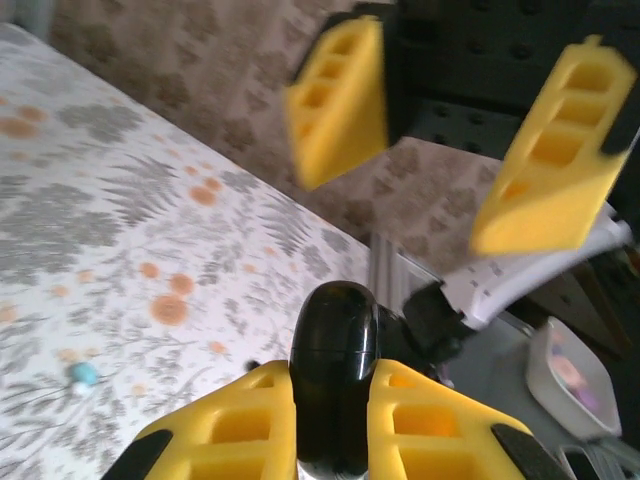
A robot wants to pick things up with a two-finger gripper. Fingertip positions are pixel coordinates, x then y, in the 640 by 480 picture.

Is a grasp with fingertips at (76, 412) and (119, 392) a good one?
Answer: No

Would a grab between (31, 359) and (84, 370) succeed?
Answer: No

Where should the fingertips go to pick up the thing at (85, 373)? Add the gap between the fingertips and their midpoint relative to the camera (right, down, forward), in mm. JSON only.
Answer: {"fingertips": [[61, 385], [103, 366]], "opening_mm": 35, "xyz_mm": [-208, 117, 334]}

